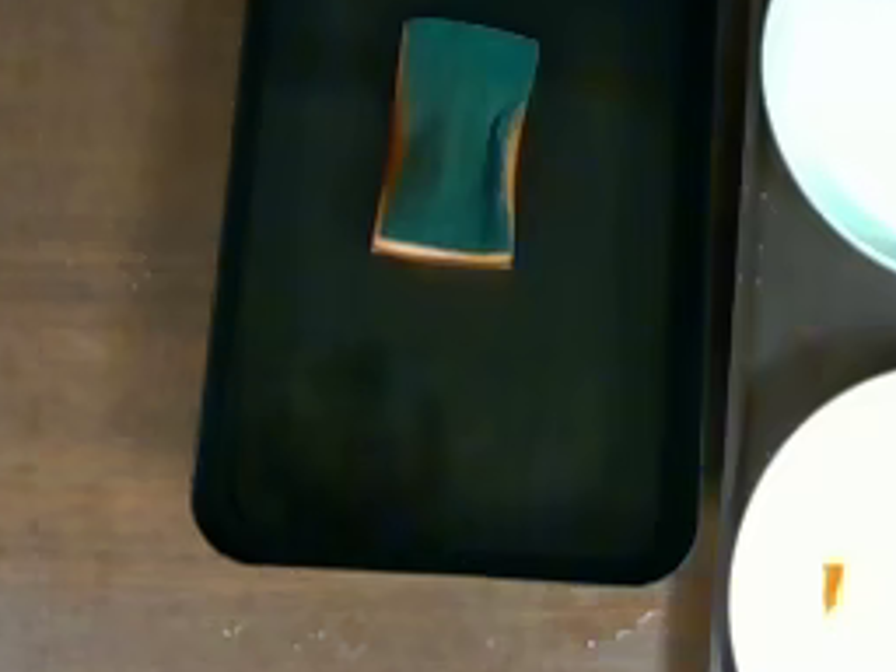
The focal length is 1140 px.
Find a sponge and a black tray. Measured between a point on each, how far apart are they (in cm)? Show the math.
Sponge: pixel (467, 64), depth ~ 45.6 cm
Black tray: pixel (453, 421), depth ~ 45.9 cm
Offset across the image ~ 14.4 cm
Depth offset = 45.9 - 45.6 = 0.3 cm
Distance = sqrt(offset across the image**2 + depth offset**2) = sqrt(14.4**2 + 0.3**2) = 14.4 cm
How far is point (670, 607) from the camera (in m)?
0.458
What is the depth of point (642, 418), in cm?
46.9
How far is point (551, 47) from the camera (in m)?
0.492
